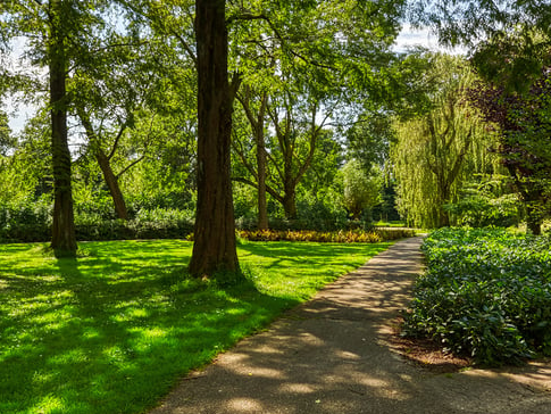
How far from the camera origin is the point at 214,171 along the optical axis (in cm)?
871

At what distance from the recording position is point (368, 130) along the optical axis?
952 inches

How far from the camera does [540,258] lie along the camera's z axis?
27.6ft

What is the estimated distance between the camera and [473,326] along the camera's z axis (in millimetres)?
4681

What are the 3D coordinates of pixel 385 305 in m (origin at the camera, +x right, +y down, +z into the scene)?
(1.98, 1.76, 7.44)

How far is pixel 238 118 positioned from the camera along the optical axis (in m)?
26.3

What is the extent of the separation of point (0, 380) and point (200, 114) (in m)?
6.17

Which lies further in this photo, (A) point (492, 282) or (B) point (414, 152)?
(B) point (414, 152)

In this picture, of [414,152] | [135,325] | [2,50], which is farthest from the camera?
[414,152]

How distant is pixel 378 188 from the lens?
34372mm

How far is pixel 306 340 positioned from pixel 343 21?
1328 centimetres

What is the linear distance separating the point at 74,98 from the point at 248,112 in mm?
11298

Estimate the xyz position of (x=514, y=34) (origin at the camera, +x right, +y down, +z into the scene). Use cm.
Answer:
(446, -322, 769)

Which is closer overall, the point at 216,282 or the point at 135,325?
the point at 135,325

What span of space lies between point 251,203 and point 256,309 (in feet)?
80.5

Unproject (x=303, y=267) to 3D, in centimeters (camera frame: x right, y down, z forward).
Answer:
(83, 177, 1207)

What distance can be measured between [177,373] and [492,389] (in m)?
2.99

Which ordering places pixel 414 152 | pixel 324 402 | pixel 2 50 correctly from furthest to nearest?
pixel 414 152 > pixel 2 50 > pixel 324 402

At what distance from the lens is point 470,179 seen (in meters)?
23.6

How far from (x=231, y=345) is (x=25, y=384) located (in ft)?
7.33

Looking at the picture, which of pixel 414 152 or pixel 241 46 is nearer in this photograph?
pixel 241 46

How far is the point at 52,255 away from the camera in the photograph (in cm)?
1400

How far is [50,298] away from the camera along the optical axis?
757 cm
